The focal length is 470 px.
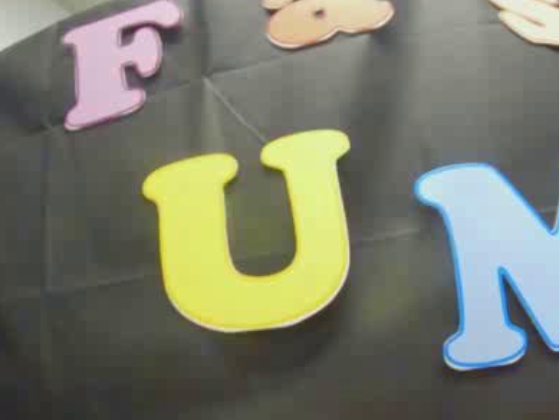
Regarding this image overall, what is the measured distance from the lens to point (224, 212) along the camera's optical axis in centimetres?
97.8

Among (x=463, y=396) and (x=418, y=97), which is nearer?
(x=463, y=396)

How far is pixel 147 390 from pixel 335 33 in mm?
1063

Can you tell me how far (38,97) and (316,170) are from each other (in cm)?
88.1

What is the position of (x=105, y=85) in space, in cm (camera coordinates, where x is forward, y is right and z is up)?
(121.7, -46.6, 42.9)

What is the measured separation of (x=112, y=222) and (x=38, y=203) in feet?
0.840

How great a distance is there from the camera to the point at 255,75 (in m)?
1.122

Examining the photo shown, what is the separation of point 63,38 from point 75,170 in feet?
2.046

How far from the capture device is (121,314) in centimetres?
91.5

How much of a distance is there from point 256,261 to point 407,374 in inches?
15.42

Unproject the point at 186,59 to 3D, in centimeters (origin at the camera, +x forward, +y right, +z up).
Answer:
(118.9, -22.9, 47.9)

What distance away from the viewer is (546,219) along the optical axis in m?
0.838

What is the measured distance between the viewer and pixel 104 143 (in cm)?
112.3

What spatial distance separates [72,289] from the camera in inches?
37.93

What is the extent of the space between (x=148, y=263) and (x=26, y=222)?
1.330 ft

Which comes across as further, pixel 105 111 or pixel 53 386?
pixel 105 111

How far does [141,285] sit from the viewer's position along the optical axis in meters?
0.935

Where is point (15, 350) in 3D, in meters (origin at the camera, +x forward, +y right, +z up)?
(0.924, -0.636, -0.357)

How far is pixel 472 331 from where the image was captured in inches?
30.82

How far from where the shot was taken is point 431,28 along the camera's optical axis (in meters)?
1.074
